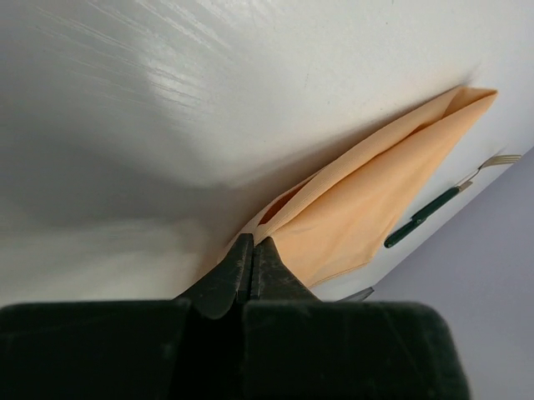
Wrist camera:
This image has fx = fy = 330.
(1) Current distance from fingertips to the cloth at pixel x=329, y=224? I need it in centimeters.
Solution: Roughly 7.8 cm.
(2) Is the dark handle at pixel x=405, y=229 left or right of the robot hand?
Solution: Right.
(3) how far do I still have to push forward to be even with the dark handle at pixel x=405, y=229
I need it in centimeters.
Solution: Roughly 17.2 cm.
